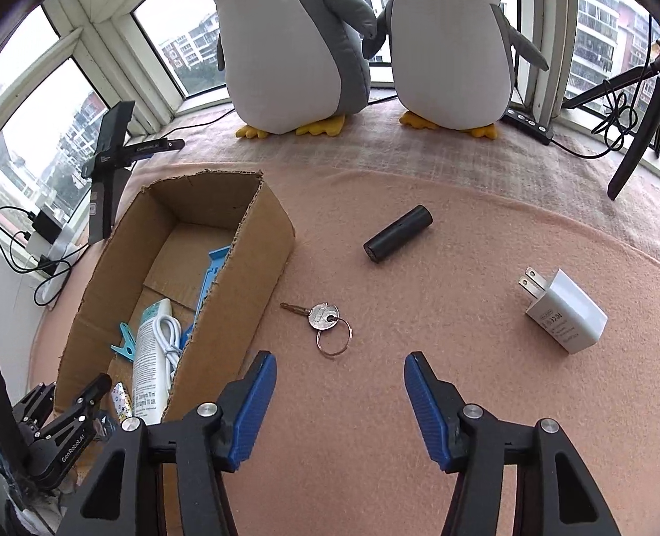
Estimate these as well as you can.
Taking depth into account, what's the distance between the spot at pixel (x=272, y=58) and the spot at pixel (x=447, y=464) (cm)?
31.4 cm
Compute the norm of the vector from the spot at pixel (x=335, y=431) to the spot at pixel (x=351, y=260). (in cm)
11.2 cm
Can you estimate how far the spot at pixel (x=472, y=104) is from the spot at pixel (x=505, y=88) (cm)?
3.8 cm
